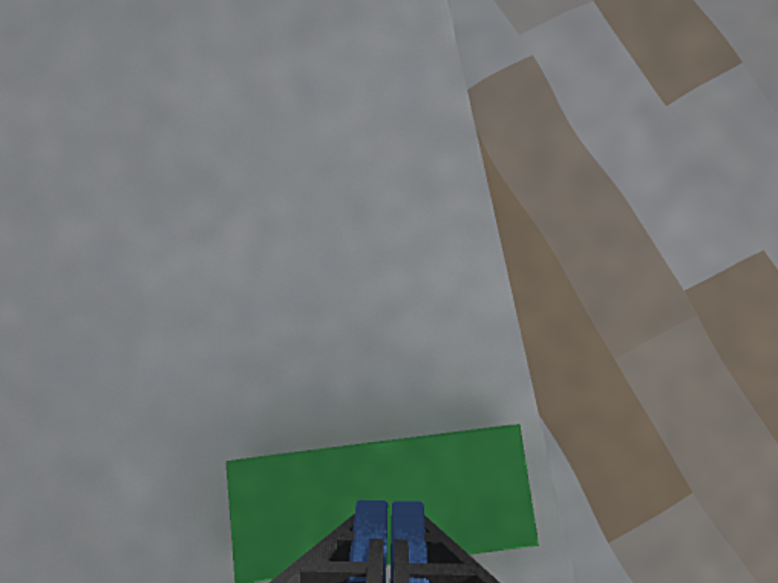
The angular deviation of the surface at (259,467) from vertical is 89 deg.
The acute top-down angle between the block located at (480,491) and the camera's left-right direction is 7 deg.
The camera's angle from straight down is 14 deg.
